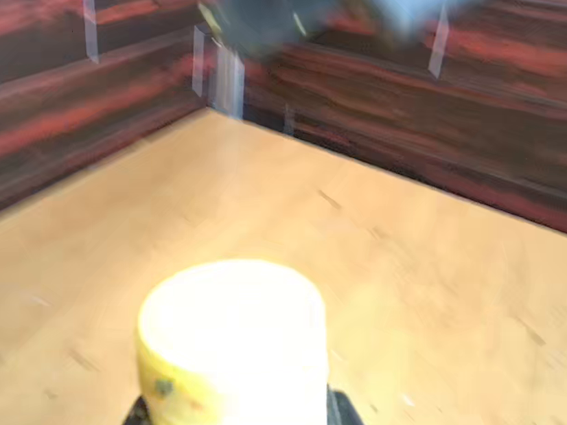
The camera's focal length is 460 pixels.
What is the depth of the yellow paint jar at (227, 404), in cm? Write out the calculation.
Physical size ≈ 2.8 cm
Endpoints: (149, 409), (325, 399)
Apparent size = √((325 − 149)² + (409 − 399)²) = 176 px
Depth = focal length × physical size / apparent size = 460 × 2.8 / 176 = 7.3 cm
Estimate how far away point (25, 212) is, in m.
0.576
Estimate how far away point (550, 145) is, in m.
0.594
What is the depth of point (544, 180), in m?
0.611
